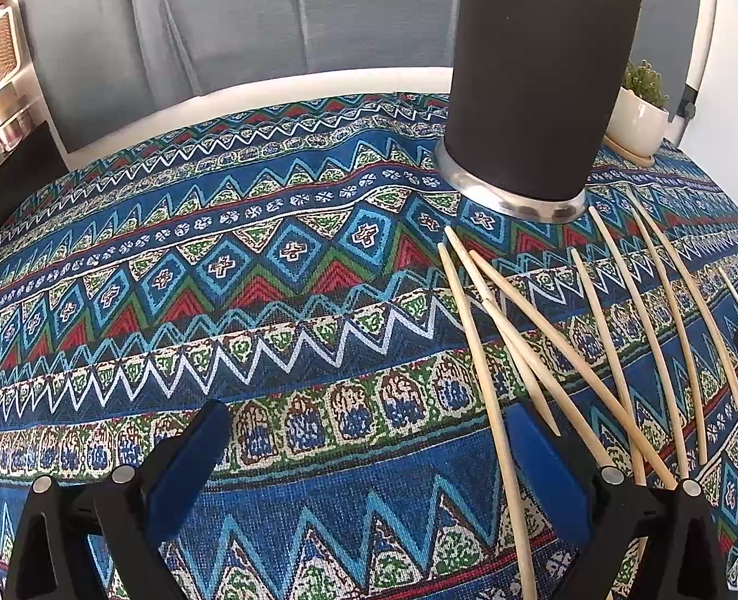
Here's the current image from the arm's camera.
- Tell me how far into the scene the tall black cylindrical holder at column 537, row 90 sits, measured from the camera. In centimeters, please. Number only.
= 13.1
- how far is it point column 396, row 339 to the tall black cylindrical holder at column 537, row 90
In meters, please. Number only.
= 0.143
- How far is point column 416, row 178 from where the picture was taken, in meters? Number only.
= 0.200
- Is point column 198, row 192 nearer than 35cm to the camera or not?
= yes
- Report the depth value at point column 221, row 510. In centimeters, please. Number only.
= 9.0
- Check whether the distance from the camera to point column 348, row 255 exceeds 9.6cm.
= yes
